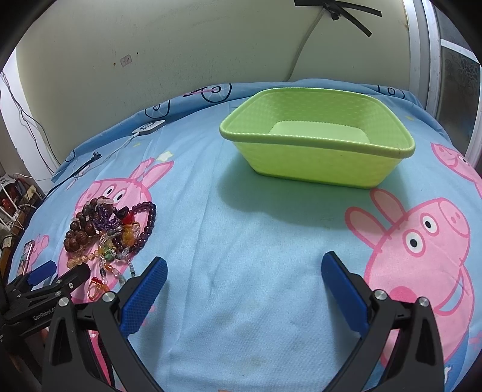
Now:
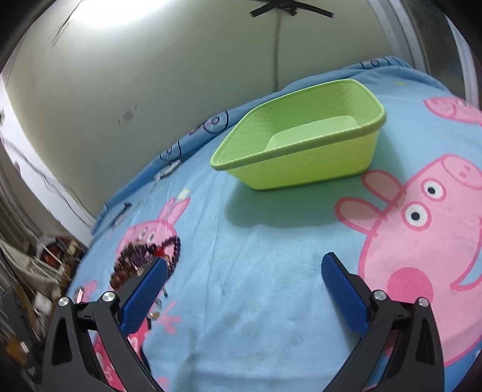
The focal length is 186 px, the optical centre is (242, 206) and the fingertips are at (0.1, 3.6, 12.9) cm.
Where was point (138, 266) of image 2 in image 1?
[101, 230]
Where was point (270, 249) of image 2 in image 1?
[273, 243]
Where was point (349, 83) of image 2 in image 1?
[373, 101]
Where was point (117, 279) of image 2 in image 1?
[73, 241]
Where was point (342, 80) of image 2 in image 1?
[365, 96]
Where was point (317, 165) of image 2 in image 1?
[339, 167]
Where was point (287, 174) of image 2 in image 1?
[305, 165]
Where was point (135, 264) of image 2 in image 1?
[97, 227]
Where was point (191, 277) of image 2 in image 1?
[169, 258]
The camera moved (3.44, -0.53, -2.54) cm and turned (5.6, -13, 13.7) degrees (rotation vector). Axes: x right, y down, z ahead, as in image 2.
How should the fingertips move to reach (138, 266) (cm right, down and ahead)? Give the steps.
Same point in image 1: (101, 230)
Lens distortion: too large to triangulate
Depth ≈ 20.5 cm
Right of the camera ≈ -13.5 cm
Down from the camera ≈ 7.8 cm
Offset = (right, down, depth) - fingertips = (-13.5, 7.8, 20.5) - (0.1, 3.6, 12.9) = (-13.6, 4.2, 7.6) cm
Is that point where the fingertips would close? no
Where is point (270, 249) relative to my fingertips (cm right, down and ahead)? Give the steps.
Same point in image 1: (273, 243)
Lens distortion: small
With the camera's turn undone = (273, 243) rotated by (-5.6, 13, -13.7) degrees = (331, 251)
Shift in x = 331 - 270 = 61 px
Pixels from centre = 331 - 242 = 89 px
Depth = (focal length * move right - pixels from centre * move ahead) / shift = (186 * 3.44 - 89 * (-2.54)) / 61 = (639.84 - (-226.06)) / 61 = 865.9 / 61 = 14.2 cm
Right of the camera = (x - centre x) * depth / focal length = (270 - 242) * 14.2 / 186 = 2.1 cm
Down from the camera = (y - centre y) * depth / focal length = (249 - 206) * 14.2 / 186 = 3.3 cm
Offset = (right, down, depth) - fingertips = (2.1, 3.3, 14.2) - (0.1, 3.6, 12.9) = (2.0, -0.3, 1.3) cm
Is that point where the fingertips would close? maybe
